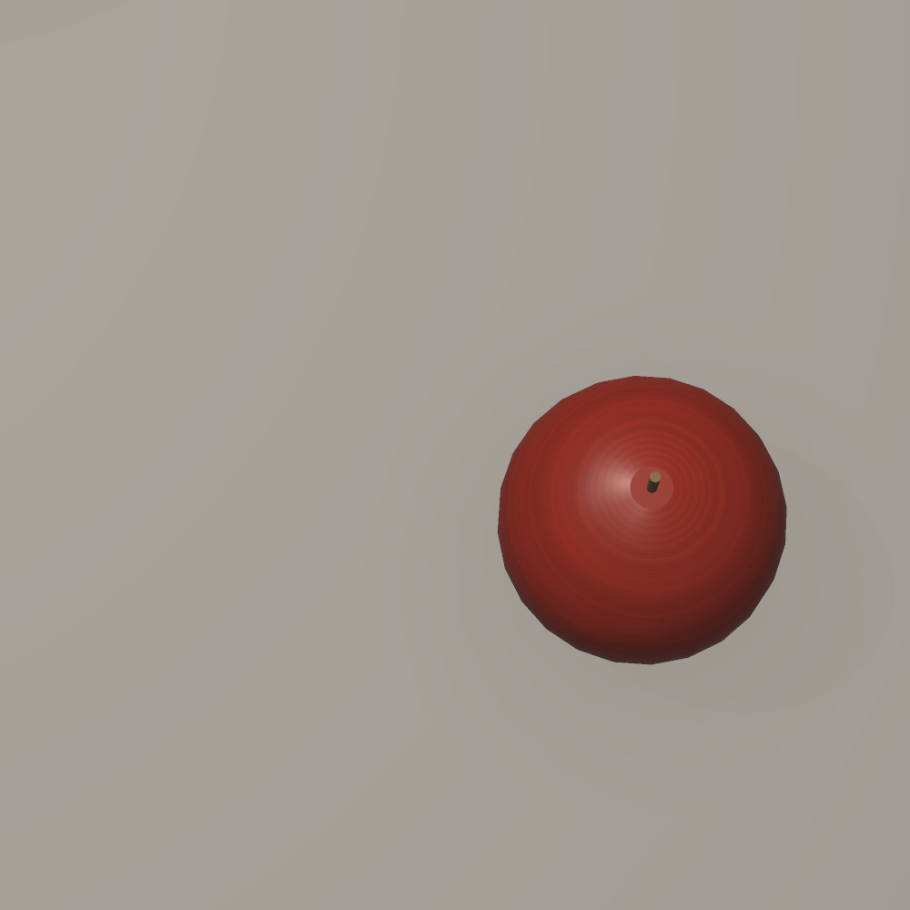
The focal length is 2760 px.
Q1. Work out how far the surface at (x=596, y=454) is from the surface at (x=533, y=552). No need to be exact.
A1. Around 28 millimeters.

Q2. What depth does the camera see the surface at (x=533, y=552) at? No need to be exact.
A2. 644 millimeters from the camera.

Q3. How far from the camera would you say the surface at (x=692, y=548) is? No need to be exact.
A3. 633 millimeters from the camera.

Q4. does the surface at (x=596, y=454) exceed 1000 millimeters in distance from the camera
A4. no

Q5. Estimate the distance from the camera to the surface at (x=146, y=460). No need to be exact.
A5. I'd estimate 700 millimeters.

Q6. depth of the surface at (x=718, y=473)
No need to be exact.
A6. Roughly 637 millimeters from the viewpoint.

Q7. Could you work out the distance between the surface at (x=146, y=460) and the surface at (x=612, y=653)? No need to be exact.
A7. approx 133 millimeters

